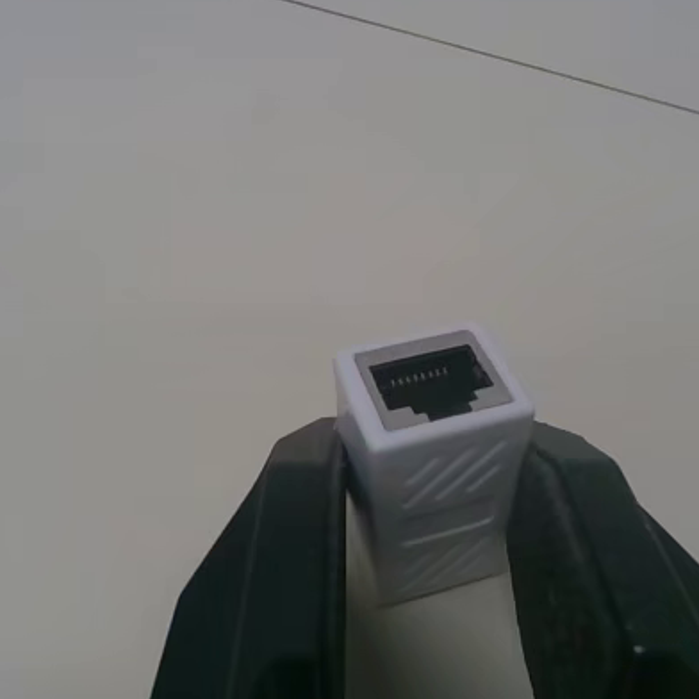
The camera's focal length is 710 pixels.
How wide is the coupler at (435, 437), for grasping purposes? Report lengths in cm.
2.1
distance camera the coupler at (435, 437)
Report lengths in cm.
7.9
